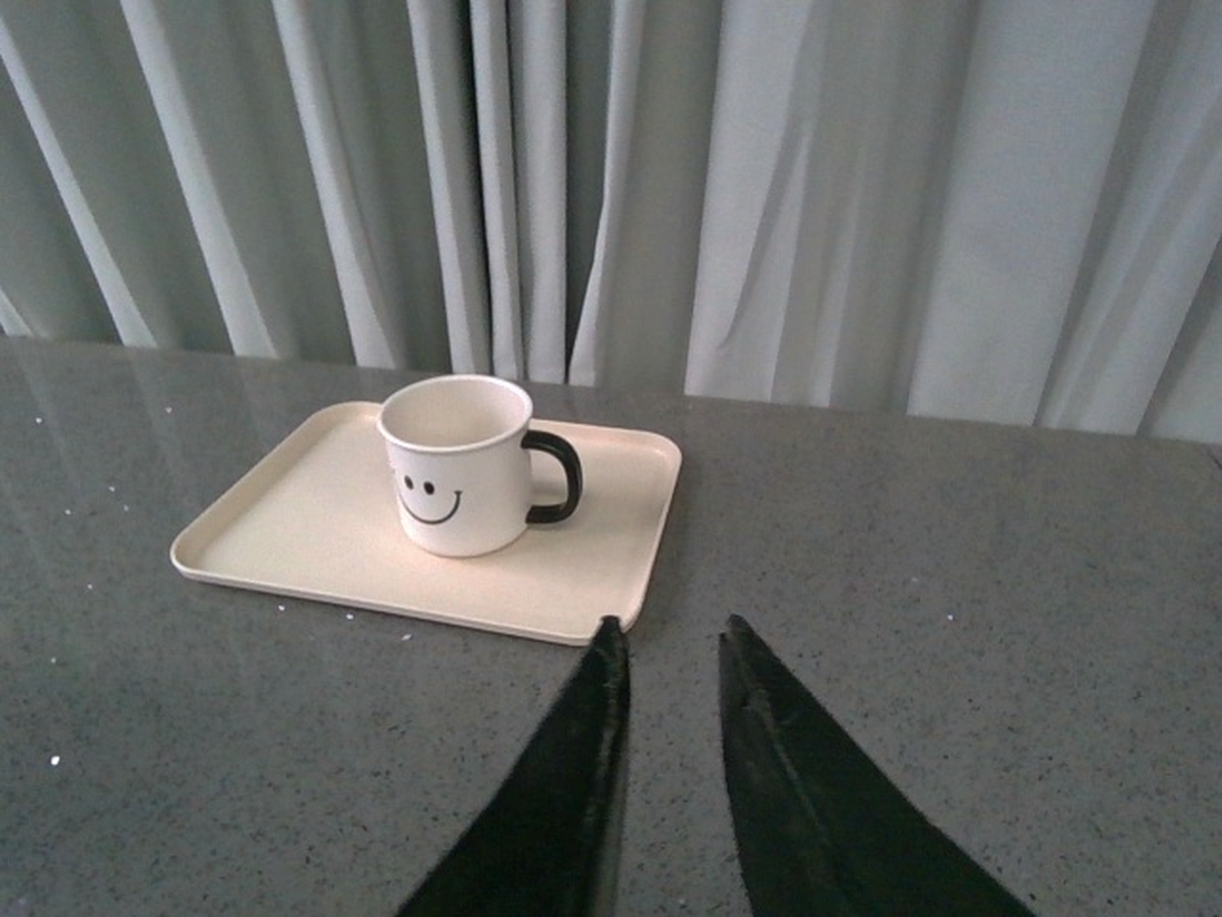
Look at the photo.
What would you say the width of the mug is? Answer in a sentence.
I'd say 108 mm.

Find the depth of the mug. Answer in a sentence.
That's 439 mm.

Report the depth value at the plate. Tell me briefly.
Close to 509 mm.

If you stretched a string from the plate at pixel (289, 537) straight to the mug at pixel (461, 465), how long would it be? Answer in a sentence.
The distance is about 155 mm.

